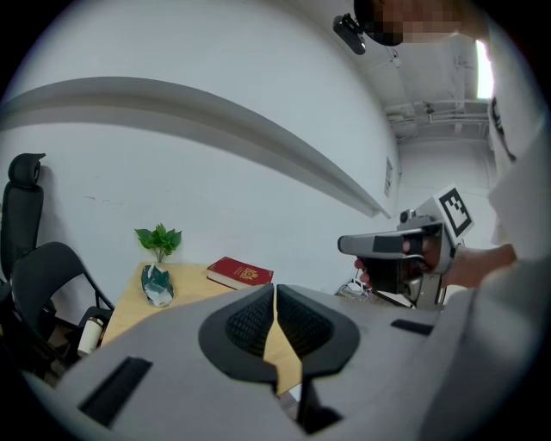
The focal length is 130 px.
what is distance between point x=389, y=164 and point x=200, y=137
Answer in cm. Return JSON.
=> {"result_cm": 242.2}
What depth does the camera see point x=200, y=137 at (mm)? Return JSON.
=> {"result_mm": 503}
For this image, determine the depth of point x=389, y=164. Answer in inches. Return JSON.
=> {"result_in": 60.8}
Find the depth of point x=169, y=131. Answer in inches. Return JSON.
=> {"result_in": 16.6}
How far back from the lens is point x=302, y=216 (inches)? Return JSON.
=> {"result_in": 36.4}
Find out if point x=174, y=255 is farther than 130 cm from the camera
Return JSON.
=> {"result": false}
